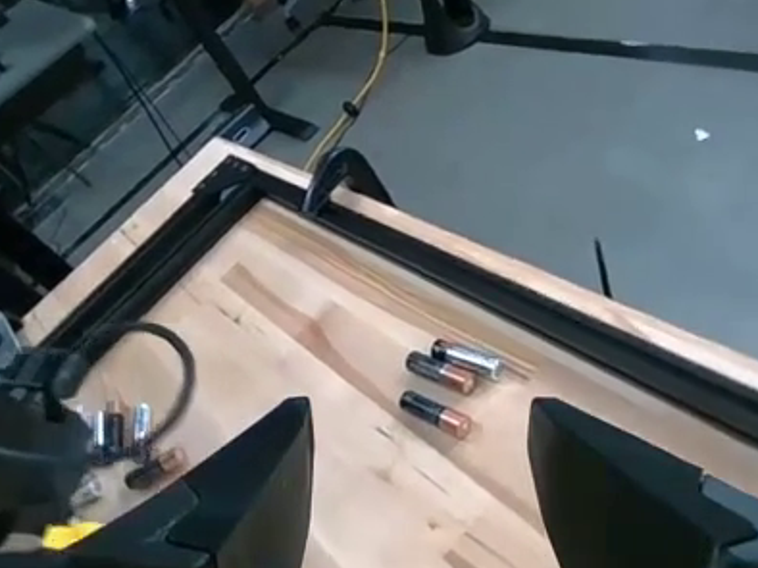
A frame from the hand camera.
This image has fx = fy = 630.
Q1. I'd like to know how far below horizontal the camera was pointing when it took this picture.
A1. 42 degrees

